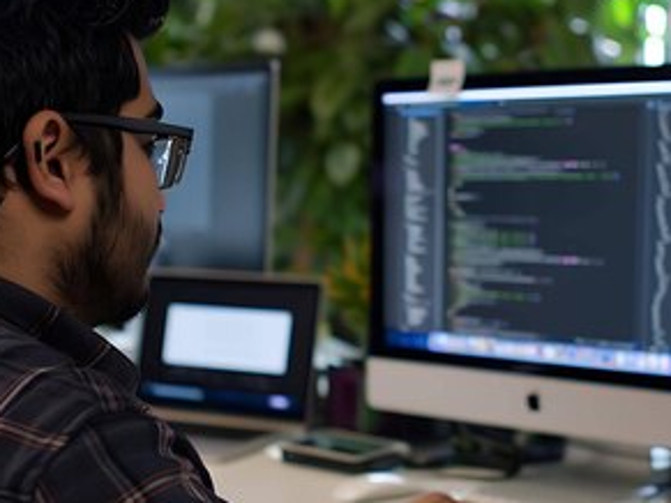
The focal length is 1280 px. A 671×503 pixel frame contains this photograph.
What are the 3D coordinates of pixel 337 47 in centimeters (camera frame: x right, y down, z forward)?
(1, -40, 249)

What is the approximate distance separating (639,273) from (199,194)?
0.85m

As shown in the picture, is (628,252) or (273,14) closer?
(628,252)

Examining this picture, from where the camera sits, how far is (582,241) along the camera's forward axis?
5.17 ft

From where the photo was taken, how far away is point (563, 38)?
2.44m

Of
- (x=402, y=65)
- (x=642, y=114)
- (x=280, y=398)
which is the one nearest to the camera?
(x=642, y=114)

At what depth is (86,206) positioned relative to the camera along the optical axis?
3.07 feet

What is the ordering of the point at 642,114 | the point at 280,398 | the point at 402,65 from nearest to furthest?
the point at 642,114
the point at 280,398
the point at 402,65

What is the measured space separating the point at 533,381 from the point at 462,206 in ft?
0.82

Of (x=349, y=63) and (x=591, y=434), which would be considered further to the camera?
(x=349, y=63)

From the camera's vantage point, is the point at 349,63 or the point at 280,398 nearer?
the point at 280,398

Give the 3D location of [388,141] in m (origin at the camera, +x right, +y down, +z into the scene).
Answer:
(0.07, -0.15, 1.75)

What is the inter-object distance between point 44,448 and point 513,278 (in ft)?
3.21

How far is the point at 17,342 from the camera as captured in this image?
0.83 m

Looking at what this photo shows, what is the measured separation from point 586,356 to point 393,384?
0.99ft

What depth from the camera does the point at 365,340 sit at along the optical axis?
6.53 feet

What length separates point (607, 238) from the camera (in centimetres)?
156

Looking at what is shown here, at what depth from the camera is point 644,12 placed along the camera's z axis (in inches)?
104

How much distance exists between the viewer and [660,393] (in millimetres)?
1520

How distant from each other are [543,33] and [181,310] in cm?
97

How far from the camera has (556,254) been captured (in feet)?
5.23

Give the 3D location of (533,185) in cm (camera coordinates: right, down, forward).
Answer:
(25, -8, 161)

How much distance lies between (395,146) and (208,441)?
1.76ft
